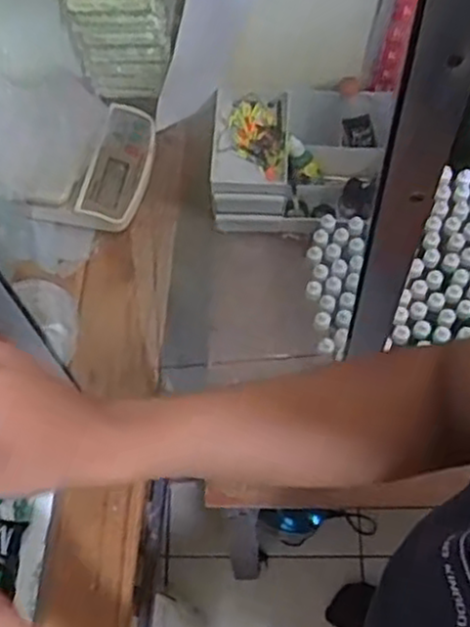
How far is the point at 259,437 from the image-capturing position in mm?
439

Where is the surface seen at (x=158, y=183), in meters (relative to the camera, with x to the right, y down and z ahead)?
(-0.091, -0.153, 0.893)

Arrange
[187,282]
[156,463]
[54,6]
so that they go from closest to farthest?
[156,463], [54,6], [187,282]

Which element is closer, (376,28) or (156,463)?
(156,463)

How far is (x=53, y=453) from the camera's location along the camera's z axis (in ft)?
1.253

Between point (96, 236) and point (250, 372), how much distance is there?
241mm

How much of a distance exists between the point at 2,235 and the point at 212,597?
907mm

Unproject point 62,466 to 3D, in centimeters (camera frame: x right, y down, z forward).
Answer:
(-9.2, 8.2, 38.8)

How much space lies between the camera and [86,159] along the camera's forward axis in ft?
2.727

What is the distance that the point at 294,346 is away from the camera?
0.892 metres

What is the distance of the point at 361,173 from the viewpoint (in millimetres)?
945

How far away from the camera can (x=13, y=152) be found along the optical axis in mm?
809

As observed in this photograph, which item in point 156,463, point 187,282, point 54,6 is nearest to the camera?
point 156,463

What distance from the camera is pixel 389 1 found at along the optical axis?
78.2cm

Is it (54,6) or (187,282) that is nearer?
(54,6)

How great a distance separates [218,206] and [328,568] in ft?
2.846

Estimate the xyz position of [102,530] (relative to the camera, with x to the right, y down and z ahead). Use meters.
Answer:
(-0.126, 0.206, 0.681)

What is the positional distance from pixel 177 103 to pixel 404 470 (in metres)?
0.571

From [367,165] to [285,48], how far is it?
0.573ft

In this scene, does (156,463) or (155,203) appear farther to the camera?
(155,203)

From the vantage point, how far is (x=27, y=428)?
0.373 meters

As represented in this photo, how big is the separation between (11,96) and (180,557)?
934mm

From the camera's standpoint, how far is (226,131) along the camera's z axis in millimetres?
900
